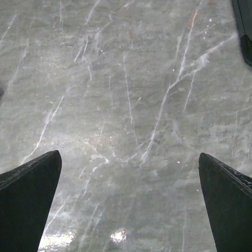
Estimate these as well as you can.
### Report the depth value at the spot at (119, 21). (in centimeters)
The camera is 34.3 cm from the spot at (119, 21).

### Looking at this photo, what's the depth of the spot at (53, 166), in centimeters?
Roughly 14.0 cm.

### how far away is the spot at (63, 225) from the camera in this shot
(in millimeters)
Roughly 306 mm from the viewpoint.

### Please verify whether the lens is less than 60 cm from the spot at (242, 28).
yep

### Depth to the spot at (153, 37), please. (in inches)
Roughly 13.5 in from the viewpoint.

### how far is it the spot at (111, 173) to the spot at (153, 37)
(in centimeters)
Best guess: 19.5 cm.

